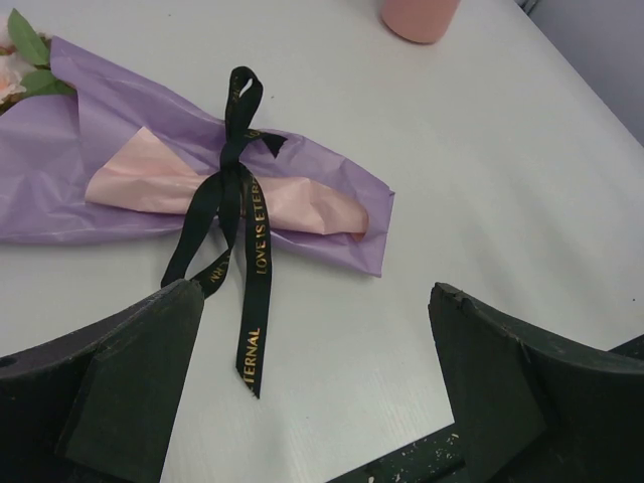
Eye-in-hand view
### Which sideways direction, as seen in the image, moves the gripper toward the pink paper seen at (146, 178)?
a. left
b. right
a.

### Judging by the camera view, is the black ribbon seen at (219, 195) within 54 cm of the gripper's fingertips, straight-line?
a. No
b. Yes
b.

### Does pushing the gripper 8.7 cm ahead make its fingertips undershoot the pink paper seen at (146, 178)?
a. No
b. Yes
b.

